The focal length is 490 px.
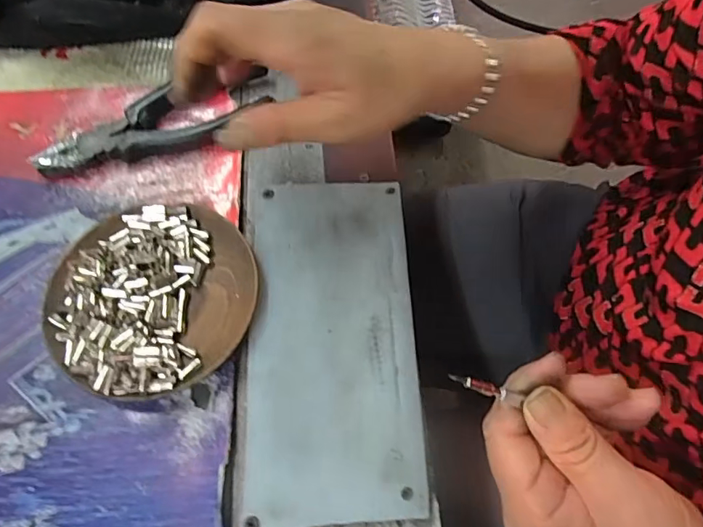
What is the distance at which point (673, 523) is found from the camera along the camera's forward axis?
18.2 centimetres

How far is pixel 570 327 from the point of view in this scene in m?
0.353

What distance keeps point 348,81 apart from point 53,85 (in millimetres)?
256

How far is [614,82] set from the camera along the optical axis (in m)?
0.322

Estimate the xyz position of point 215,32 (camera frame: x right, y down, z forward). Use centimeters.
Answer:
(-6.1, -10.4, 21.8)

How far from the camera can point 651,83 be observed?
12.09 inches

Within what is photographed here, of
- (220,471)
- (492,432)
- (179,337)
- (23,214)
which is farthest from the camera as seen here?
(23,214)

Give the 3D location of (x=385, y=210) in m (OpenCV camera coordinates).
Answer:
(0.022, -0.034, 0.312)

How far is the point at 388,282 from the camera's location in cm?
29.2

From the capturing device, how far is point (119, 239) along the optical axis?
0.290 meters

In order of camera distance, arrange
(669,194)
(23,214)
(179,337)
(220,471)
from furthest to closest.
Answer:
(669,194) → (23,214) → (179,337) → (220,471)

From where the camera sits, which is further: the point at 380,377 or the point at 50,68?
the point at 50,68

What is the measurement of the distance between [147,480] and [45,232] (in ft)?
0.553

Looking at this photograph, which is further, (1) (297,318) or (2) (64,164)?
(2) (64,164)

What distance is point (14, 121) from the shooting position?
0.345 meters

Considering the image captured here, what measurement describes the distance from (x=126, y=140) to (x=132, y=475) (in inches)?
8.17

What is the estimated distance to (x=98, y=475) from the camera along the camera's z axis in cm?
25.0

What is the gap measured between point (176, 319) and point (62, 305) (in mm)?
63

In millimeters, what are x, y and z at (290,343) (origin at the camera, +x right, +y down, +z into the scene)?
(-35, 45, 275)

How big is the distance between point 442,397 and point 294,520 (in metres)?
0.256

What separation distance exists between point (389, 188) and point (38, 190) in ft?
0.761

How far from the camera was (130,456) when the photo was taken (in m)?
0.255

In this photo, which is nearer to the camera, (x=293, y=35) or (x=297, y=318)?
(x=293, y=35)
